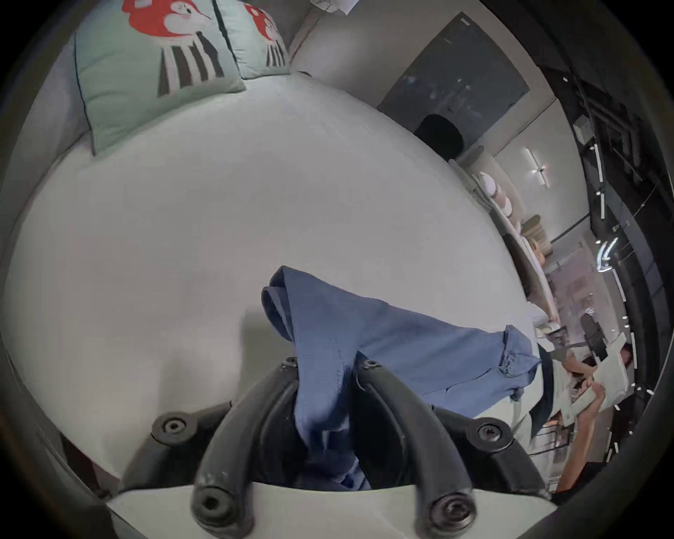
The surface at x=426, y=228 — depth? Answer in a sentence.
The camera is separated from the surface at x=426, y=228 by 38.4 cm.
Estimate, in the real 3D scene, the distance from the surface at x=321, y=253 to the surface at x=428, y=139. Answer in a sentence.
From the surface at x=321, y=253 to the surface at x=428, y=139 it is 199.3 cm.
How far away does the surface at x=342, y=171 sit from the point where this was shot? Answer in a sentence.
The camera depth at the surface at x=342, y=171 is 33.1 cm.
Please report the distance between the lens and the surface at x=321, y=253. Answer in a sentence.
The camera depth at the surface at x=321, y=253 is 22.5 cm.
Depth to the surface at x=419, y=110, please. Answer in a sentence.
The camera is separated from the surface at x=419, y=110 by 195.1 cm.
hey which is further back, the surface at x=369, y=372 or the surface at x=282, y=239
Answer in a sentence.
Between the surface at x=369, y=372 and the surface at x=282, y=239, the one lying at greater depth is the surface at x=282, y=239.
